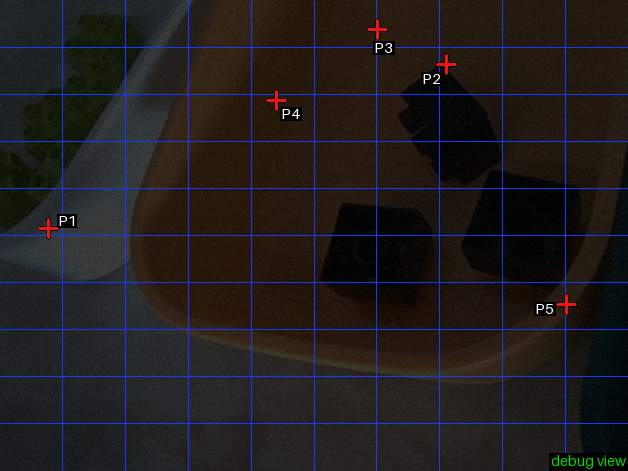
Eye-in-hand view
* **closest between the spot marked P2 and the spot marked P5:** The spot marked P5
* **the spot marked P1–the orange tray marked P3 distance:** 0.171 m
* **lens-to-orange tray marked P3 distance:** 0.317 m
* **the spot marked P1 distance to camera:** 0.277 m
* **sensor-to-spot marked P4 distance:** 0.301 m
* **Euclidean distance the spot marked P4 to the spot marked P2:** 0.076 m
